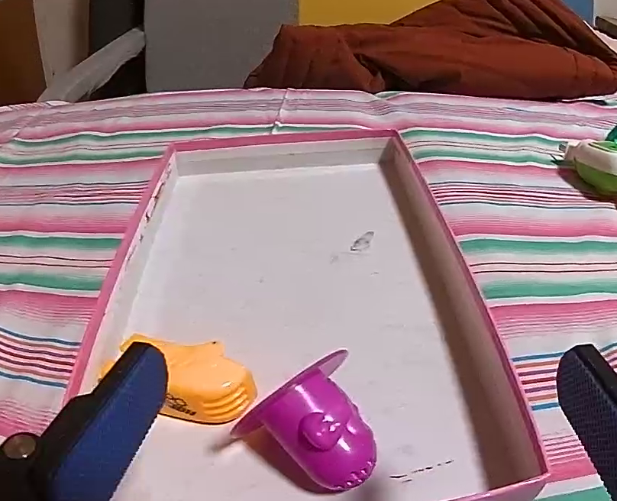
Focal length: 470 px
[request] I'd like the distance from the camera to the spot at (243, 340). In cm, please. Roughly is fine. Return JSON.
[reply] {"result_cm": 24}
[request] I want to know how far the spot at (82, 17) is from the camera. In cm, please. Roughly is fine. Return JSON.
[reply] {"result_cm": 121}
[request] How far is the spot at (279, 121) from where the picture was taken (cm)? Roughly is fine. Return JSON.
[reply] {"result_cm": 46}
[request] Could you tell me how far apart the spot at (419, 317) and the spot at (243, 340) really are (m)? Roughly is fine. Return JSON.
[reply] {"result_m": 0.09}
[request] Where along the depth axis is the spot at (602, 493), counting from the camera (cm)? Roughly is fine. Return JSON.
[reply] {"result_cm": 15}
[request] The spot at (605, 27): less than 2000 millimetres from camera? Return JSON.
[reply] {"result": true}
